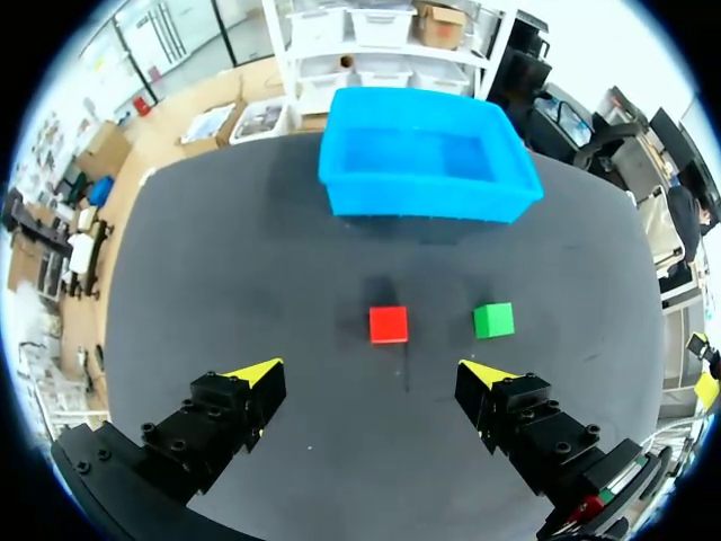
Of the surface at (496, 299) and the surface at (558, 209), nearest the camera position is the surface at (496, 299).
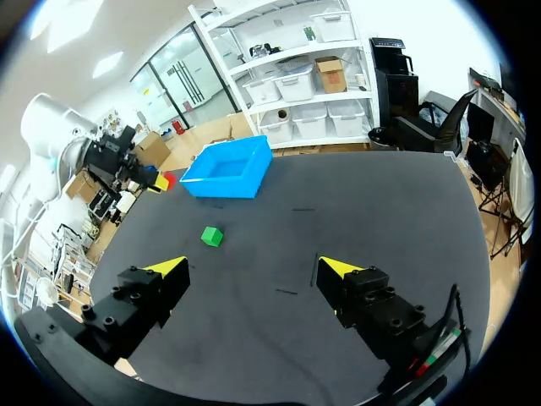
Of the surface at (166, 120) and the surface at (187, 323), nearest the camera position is the surface at (187, 323).
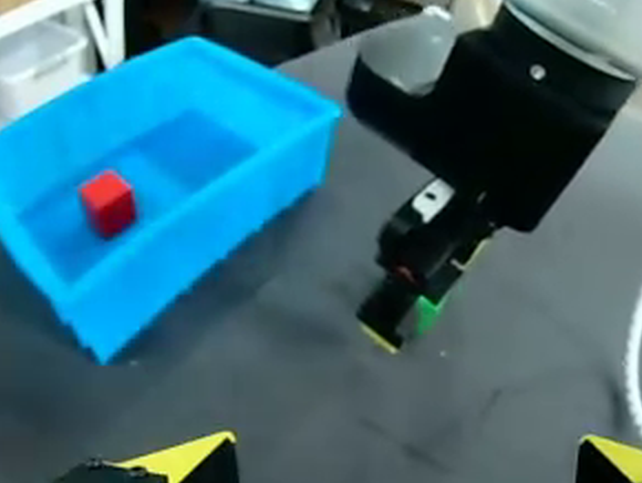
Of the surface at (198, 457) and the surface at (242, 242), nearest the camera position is the surface at (198, 457).
